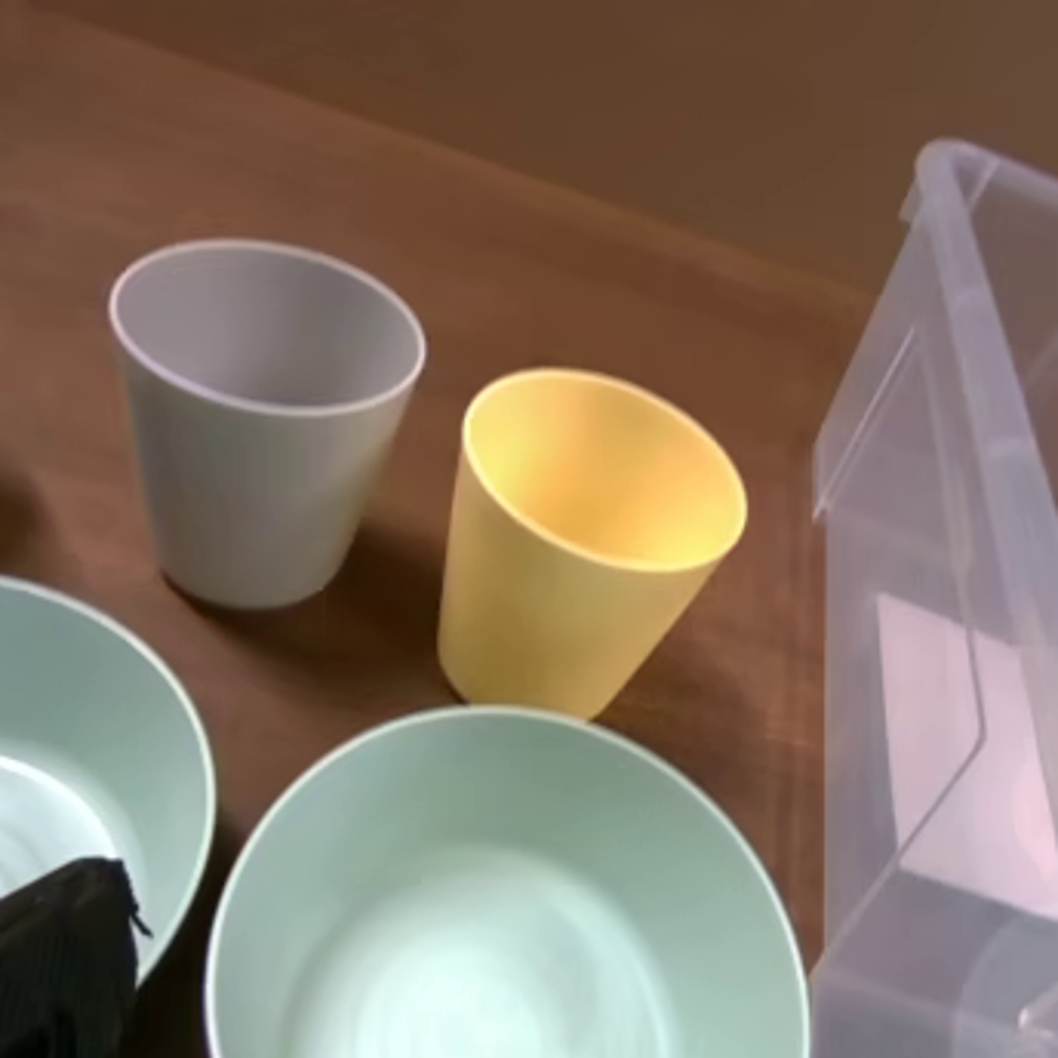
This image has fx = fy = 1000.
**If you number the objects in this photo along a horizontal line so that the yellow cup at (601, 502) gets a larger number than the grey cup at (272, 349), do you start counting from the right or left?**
left

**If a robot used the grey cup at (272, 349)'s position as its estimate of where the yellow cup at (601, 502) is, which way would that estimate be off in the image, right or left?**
left

